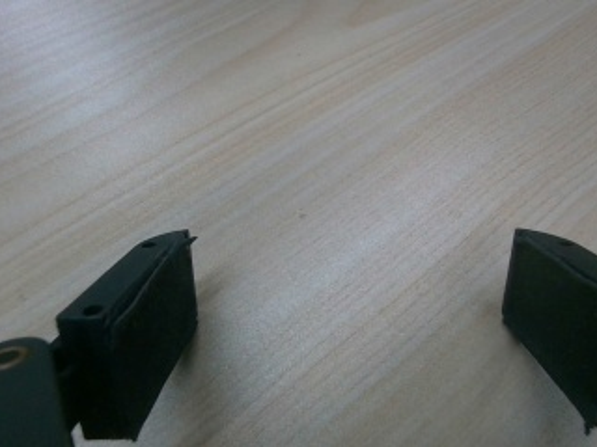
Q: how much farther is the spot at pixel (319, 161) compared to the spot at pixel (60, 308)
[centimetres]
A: 2.0
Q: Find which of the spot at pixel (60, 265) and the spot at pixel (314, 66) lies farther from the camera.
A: spot at pixel (314, 66)
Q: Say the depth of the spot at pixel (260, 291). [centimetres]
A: 10.7
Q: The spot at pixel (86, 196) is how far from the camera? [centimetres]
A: 12.3
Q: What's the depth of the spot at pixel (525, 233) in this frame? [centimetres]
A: 8.3
